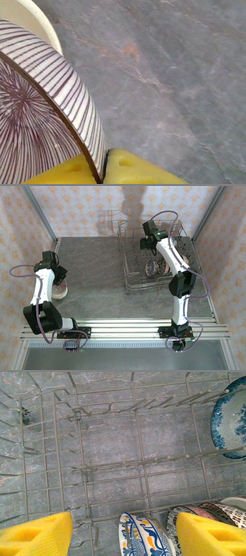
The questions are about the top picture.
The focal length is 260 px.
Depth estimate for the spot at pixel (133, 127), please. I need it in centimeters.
25.8 cm
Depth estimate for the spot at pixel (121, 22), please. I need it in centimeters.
22.9 cm
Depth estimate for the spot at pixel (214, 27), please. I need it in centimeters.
25.6 cm
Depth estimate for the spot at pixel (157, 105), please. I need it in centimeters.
26.0 cm
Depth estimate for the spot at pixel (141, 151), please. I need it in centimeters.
26.7 cm
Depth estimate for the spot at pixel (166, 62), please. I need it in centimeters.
25.1 cm
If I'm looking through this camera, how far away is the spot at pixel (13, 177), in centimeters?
13.3 cm
